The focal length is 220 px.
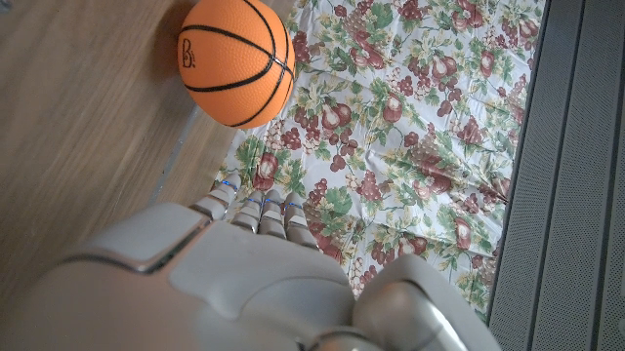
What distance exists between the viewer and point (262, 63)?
0.182 metres

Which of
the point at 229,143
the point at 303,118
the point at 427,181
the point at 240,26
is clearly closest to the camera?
the point at 240,26

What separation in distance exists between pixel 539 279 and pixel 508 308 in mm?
193

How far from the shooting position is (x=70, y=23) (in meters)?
0.115

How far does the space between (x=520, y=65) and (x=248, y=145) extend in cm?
95.6

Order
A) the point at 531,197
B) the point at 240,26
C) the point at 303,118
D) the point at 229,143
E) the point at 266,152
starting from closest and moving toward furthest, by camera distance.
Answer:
the point at 240,26, the point at 229,143, the point at 266,152, the point at 303,118, the point at 531,197

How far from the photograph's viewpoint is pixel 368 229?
1.920ft

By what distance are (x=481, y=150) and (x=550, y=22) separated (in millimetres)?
1316

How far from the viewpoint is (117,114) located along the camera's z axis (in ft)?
0.545

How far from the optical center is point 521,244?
1106mm

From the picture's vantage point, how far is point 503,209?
2.273 ft

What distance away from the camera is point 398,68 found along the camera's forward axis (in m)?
0.679

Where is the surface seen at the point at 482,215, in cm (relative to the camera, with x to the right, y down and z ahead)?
(55.2, 10.3, 68.4)

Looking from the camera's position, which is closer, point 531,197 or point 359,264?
point 359,264

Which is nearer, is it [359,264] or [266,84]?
[266,84]

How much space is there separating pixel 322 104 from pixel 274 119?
0.143m

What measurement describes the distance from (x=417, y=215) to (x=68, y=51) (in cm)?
69.0

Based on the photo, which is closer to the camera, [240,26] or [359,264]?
[240,26]

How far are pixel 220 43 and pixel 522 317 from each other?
154.2 centimetres

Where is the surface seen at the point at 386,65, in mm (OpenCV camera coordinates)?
(242, -331, 672)

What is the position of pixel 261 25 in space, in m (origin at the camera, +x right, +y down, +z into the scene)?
(-0.039, -0.118, 0.178)

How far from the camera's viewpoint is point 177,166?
0.977ft

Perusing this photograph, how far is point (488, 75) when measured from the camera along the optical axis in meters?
0.724
